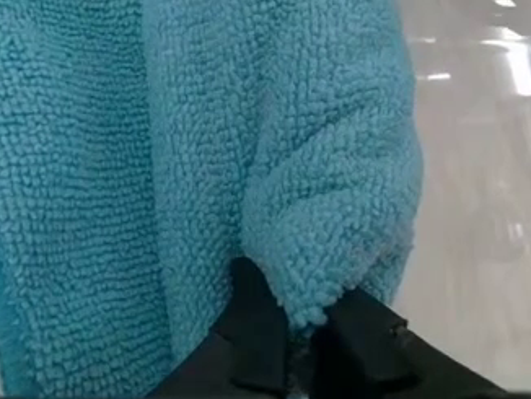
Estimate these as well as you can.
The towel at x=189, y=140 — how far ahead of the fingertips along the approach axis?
About 1.9cm
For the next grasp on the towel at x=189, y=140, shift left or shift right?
Left
